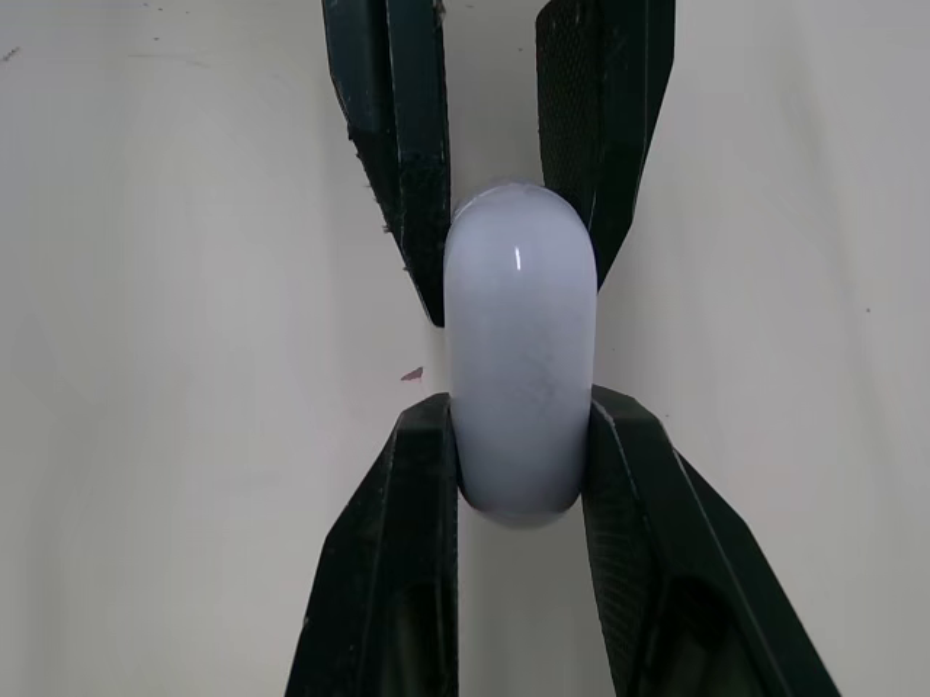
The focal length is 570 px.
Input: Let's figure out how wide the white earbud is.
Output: The white earbud: about 0.020 m.
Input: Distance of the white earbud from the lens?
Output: It's about 0.074 m away.
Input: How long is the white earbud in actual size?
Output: 0.048 m or so.
